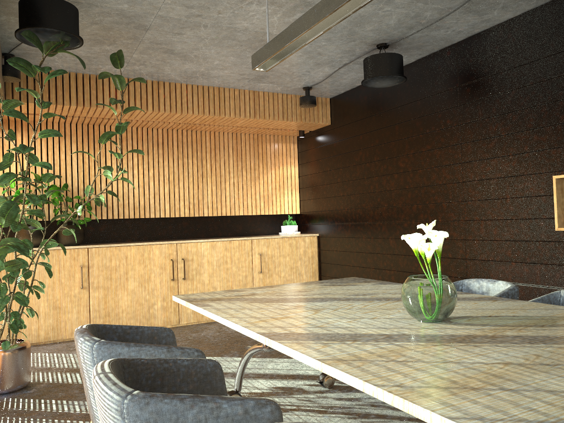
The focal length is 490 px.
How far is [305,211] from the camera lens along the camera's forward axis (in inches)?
345

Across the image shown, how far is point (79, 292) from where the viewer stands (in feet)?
21.8

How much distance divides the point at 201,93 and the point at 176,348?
5.06m

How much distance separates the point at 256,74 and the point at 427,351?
205 inches

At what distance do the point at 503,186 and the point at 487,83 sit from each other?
1.13m

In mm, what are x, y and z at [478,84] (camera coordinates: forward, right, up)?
(5360, 2161, 1393)

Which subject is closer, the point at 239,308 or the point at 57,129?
the point at 239,308

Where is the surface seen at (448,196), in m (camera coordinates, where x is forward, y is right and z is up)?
(5.78, 1.97, 0.17)

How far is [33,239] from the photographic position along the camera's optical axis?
6.53 m

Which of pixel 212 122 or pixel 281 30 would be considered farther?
pixel 212 122

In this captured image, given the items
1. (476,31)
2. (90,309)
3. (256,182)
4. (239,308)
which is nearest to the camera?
(239,308)

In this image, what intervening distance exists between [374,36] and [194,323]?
4760 millimetres

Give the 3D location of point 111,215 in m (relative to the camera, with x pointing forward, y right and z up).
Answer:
(7.45, -2.60, -0.06)

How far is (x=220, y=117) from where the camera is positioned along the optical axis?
714 cm

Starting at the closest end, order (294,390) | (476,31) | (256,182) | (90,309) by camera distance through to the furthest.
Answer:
1. (294,390)
2. (476,31)
3. (90,309)
4. (256,182)

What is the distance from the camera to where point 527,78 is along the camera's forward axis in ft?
15.9

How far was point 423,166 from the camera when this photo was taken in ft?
20.1

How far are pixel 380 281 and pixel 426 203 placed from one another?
209 centimetres

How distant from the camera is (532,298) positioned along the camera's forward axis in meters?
4.84

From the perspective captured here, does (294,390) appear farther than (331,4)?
Yes

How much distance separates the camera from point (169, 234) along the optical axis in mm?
8046

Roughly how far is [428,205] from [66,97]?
15.6 ft

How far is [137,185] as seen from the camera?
764 centimetres
